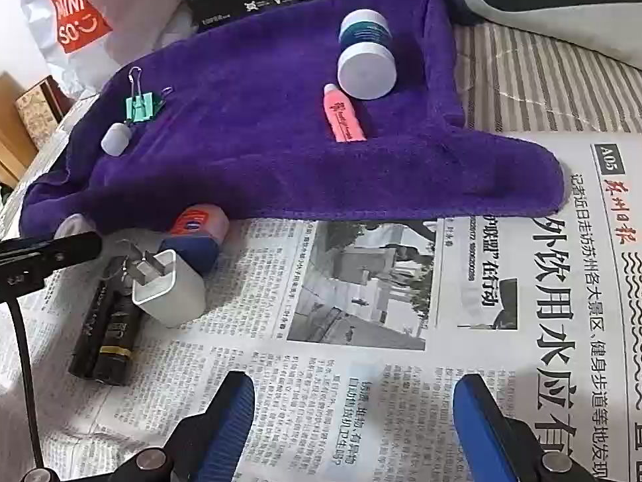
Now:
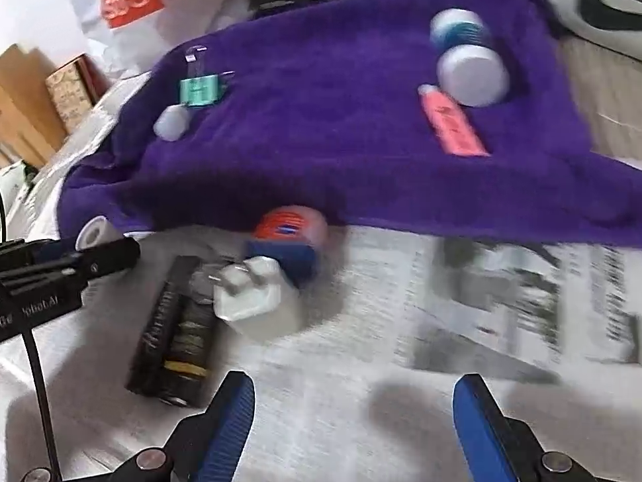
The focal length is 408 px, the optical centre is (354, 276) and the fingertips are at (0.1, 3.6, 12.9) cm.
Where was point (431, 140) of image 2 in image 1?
[326, 134]
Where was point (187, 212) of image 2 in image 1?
[125, 218]
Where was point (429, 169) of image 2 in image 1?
[311, 160]
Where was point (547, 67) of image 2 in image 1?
[437, 54]
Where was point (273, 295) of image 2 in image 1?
[170, 280]
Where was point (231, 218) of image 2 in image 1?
[161, 221]
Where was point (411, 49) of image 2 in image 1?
[324, 52]
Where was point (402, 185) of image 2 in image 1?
[287, 176]
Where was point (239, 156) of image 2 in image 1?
[168, 166]
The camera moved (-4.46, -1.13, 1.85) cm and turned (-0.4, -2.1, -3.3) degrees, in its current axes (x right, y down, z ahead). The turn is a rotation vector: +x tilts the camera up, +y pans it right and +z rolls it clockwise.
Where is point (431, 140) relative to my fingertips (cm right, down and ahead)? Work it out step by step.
Same point in image 1: (326, 134)
Lens distortion: small
With the camera's turn undone = (326, 134) rotated by (0.4, 2.1, 3.3) degrees = (349, 130)
Parallax in x = 349 − 431 = -82 px
Pixels from centre = 349 − 354 = -5 px
Depth = (focal length × move right − pixels from centre × move ahead) ÷ parallax = (408 × (-4.46) − (-5) × 1.85) ÷ (-82) = (-1819.68 − (-9.25)) ÷ (-82) = -1810.43 ÷ (-82) = 22.1 cm
Right of the camera ≈ 4.4 cm
Down from the camera ≈ -7.8 cm
From the fingertips = (right, down, depth) − fingertips = (4.4, -7.8, 22.1) − (0.1, 3.6, 12.9) = (4.3, -11.4, 9.2) cm
Between the fingers? no
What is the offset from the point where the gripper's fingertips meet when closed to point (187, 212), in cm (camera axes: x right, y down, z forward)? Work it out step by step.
Same point in image 1: (125, 218)
Lens distortion: too large to triangulate
Depth ≈ 22.2 cm
Right of the camera ≈ -9.7 cm
Down from the camera ≈ -3.7 cm
From the fingertips = (right, down, depth) − fingertips = (-9.7, -3.7, 22.2) − (0.1, 3.6, 12.9) = (-9.8, -7.3, 9.3) cm
Between the fingers? no
